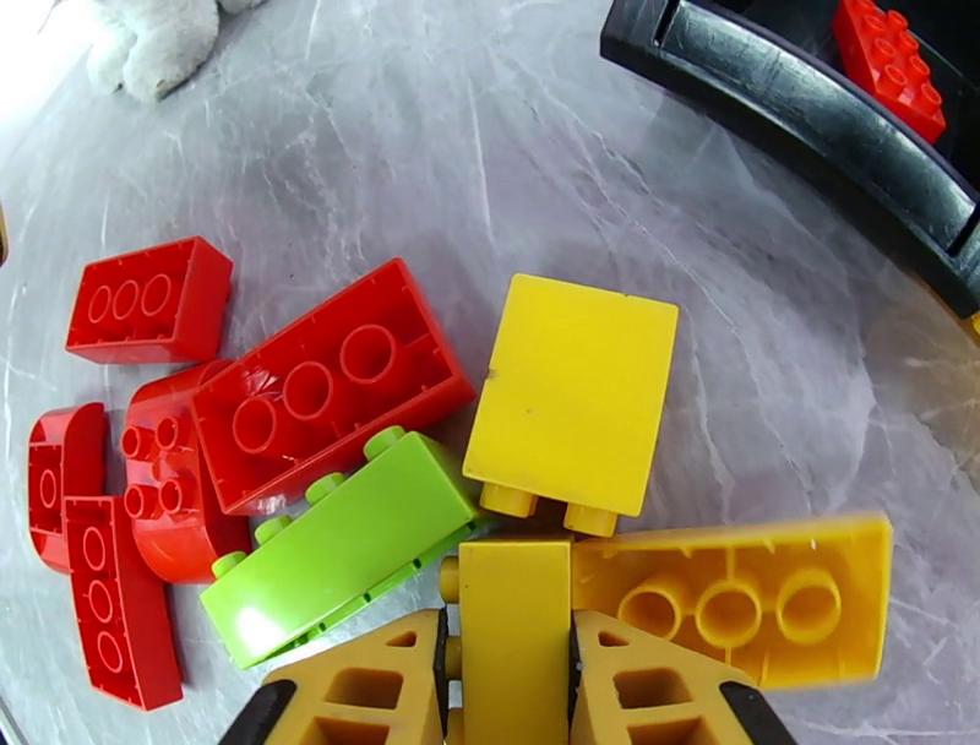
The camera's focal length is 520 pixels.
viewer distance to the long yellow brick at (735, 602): 0.08 metres
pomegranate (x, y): no pomegranate in view
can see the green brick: YES
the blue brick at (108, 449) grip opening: not in this picture
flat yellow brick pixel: (573, 393)
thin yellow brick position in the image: (515, 602)
